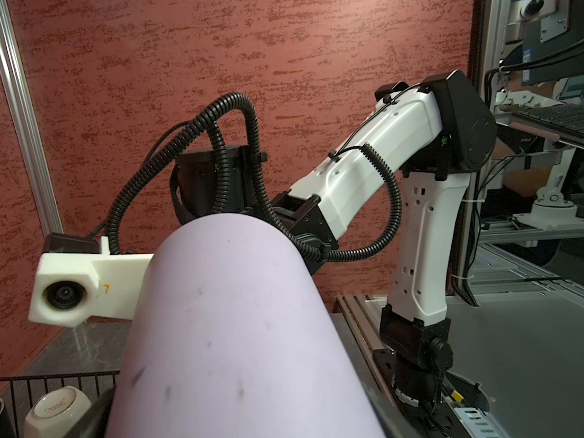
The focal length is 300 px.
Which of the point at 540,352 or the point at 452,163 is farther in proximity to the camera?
the point at 540,352

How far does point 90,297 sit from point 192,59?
627mm

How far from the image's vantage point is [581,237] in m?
1.22

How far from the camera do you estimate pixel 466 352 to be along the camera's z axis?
62.9cm

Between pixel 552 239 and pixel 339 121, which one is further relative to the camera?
pixel 552 239

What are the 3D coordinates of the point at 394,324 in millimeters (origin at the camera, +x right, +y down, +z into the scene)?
(146, 148, 473)

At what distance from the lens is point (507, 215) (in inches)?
53.59

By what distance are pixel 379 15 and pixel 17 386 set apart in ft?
3.35

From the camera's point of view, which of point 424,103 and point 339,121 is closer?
point 424,103

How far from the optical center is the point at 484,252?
109.2 centimetres

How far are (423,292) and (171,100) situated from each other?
0.61 metres

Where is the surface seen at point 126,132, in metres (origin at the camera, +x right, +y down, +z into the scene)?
(-0.396, -0.193, 0.660)

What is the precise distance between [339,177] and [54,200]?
73.6 cm

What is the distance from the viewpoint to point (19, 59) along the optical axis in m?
0.58

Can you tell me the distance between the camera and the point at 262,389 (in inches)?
2.35

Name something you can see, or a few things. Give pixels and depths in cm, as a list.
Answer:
- white cup (55, 414): 29.2 cm

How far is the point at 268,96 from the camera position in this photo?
0.69 m

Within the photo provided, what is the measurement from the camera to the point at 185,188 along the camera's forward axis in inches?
9.31
